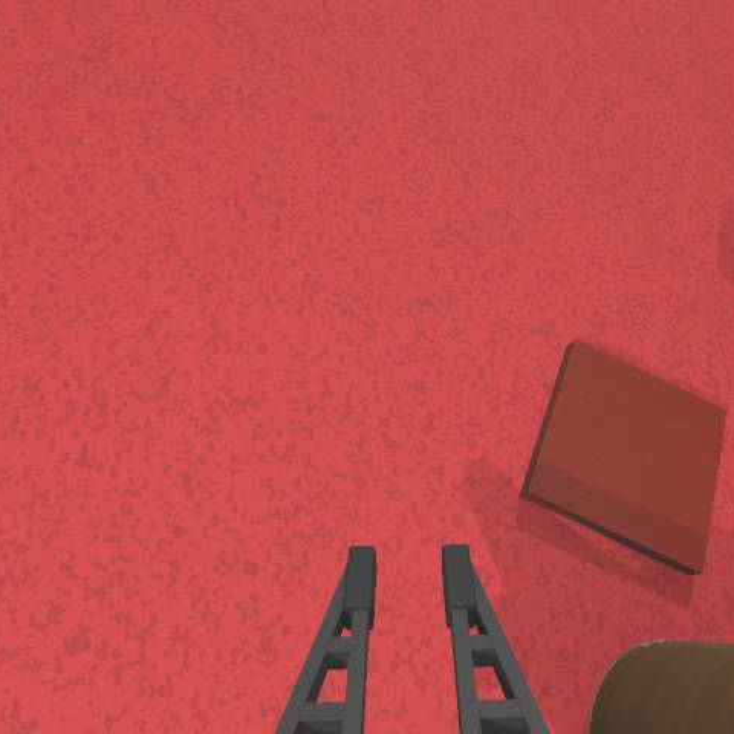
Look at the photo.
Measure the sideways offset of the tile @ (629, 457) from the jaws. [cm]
7.0 centimeters right.
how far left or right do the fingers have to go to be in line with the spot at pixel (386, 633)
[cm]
0.6 centimeters left.
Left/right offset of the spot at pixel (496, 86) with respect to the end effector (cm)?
4.0 centimeters right.
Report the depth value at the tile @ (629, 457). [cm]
17.9 centimeters.
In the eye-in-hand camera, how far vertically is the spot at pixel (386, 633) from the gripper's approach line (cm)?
4.2 centimeters down.
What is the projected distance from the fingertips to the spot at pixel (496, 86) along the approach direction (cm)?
19.0 centimeters.
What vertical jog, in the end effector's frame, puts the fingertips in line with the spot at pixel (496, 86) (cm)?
8.3 centimeters up.
